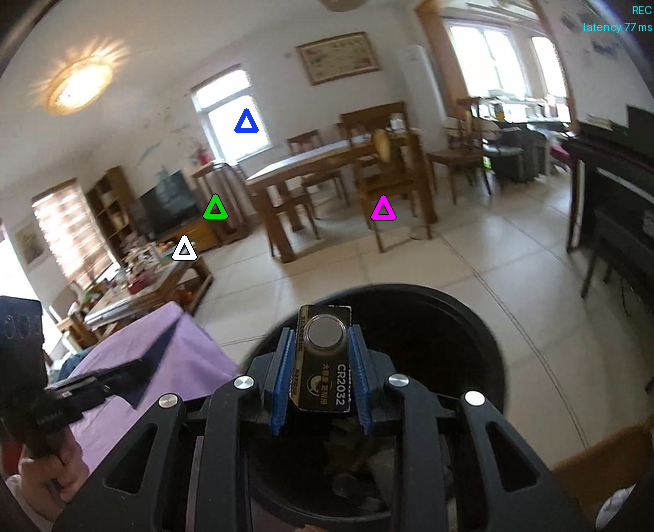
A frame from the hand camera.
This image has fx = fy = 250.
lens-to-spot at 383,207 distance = 2.36 m
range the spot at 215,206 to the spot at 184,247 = 1.21 m
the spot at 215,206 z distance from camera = 3.05 m
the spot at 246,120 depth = 2.79 m
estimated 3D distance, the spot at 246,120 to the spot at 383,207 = 2.16 m
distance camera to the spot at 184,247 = 2.04 m
